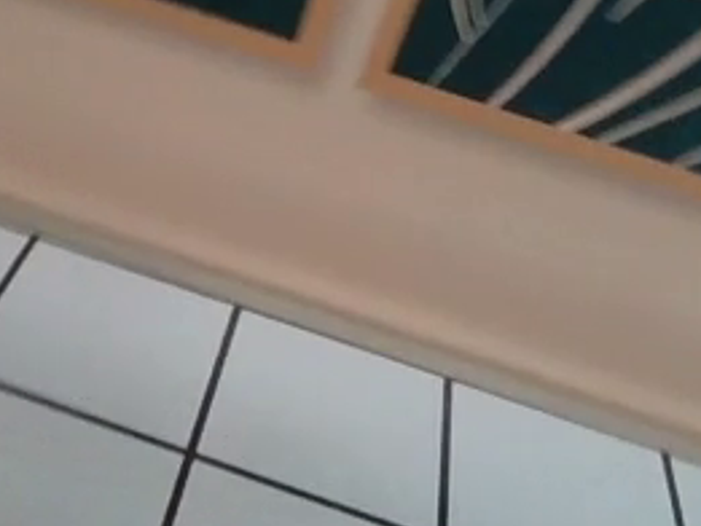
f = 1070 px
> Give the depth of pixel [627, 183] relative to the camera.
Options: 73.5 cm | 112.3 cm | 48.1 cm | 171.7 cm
48.1 cm
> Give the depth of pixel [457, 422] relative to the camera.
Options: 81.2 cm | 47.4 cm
47.4 cm
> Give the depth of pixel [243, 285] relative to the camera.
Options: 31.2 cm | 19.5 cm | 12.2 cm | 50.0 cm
50.0 cm
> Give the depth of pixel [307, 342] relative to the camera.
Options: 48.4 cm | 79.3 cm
48.4 cm
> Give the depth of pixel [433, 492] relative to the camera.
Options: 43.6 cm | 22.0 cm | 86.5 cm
43.6 cm
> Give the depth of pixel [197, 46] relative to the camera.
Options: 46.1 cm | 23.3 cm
46.1 cm
